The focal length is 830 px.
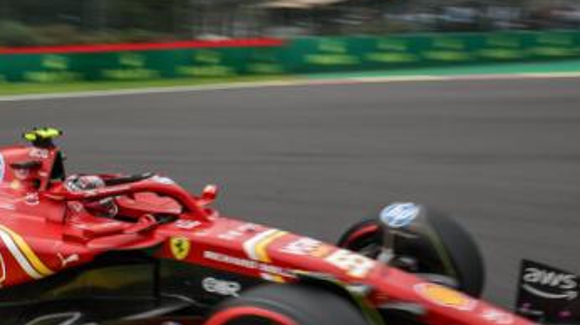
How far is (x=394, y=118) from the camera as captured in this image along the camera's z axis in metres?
11.7

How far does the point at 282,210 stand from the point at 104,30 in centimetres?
1297

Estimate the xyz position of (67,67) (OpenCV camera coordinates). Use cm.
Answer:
(-424, -181, 1572)

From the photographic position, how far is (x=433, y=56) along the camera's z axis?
62.2 ft

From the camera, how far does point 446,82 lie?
51.4ft

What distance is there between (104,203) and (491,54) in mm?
16116

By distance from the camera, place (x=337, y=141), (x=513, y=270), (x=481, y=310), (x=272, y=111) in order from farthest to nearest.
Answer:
(x=272, y=111) > (x=337, y=141) > (x=513, y=270) > (x=481, y=310)

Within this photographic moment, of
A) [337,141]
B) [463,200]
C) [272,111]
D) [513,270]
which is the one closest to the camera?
[513,270]

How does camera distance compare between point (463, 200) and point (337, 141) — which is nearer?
point (463, 200)

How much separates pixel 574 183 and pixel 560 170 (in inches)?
21.8

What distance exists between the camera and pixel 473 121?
38.1 ft

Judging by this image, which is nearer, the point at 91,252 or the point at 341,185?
the point at 91,252

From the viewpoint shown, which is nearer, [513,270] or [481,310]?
[481,310]

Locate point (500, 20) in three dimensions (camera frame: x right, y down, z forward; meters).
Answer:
(5.06, -3.40, 20.95)

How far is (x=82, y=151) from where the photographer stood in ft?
31.3

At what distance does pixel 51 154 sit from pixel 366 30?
15.3m

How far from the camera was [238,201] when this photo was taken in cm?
748

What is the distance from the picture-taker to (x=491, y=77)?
16.5 metres

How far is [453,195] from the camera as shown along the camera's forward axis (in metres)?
7.91

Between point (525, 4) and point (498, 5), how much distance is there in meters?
0.84

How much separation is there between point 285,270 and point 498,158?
621cm

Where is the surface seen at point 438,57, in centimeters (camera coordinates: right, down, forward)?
(327, -230, 1901)

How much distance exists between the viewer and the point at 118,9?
19.1 metres
